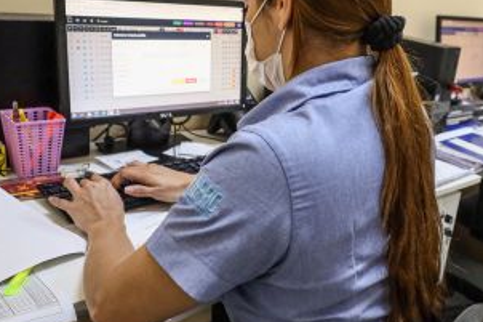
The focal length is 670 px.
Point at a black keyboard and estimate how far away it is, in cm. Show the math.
Position in the image: (66, 194)
Edge pixels: (37, 186), (157, 202)
Apparent span = √((157 − 37)² + (202 − 186)²) = 121 px
Physical span ≈ 22.2 cm
Depth = focal length × physical span / apparent span = 670 × 22.2 / 121 = 122.9 cm
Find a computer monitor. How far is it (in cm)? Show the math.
Position in the image: (147, 55)
Edge pixels: (56, 52), (243, 58)
Apparent span = √((243 − 56)² + (58 − 52)²) = 187 px
Physical span ≈ 40.5 cm
Depth = focal length × physical span / apparent span = 670 × 40.5 / 187 = 145.1 cm
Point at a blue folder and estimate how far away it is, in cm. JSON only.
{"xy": [477, 151], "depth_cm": 185.7}
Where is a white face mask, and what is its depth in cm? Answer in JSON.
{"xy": [269, 64], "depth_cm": 107.6}
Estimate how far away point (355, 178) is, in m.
0.86
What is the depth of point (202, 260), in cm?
84.1
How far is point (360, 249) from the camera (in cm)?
88.6
